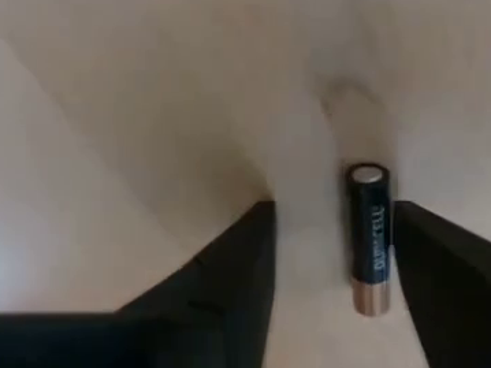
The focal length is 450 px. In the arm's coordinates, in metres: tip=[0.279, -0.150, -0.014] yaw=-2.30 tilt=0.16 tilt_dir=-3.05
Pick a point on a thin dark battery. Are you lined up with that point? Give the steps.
Thin dark battery: pixel (368, 209)
Going straight down, the gripper lands at: (334, 219)
Error right in the image ~ 0.004 m
Error up in the image ~ 0.012 m
Image right, in the arm's axes = (cos(yaw), sin(yaw)) = (cos(-2.30), sin(-2.30)) = (-0.666, -0.746)
Image up, in the arm's axes = (-sin(yaw), cos(yaw)) = (0.746, -0.666)
Move = error right * image right + error up * image up = 0.004 * (-0.666, -0.746) + 0.012 * (0.746, -0.666) = (0.006, -0.011) m
Target = tip + move = (0.279, -0.150) + (0.006, -0.011) = (0.285, -0.161) m
Distance to move = sqrt(0.006**2 + (-0.011)**2) = 0.013 m
Lined up (within 0.02 m)? 0.013 < 0.02, so yes
